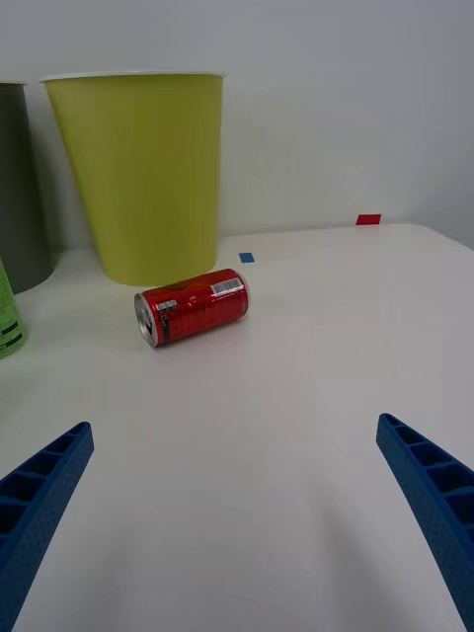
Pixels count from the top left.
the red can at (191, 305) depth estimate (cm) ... 36
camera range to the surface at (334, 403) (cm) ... 30
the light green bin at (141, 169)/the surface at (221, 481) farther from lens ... light green bin at (141, 169)
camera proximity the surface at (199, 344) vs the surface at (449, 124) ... surface at (199, 344)
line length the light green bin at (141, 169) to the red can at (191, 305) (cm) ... 17
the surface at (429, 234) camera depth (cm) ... 64
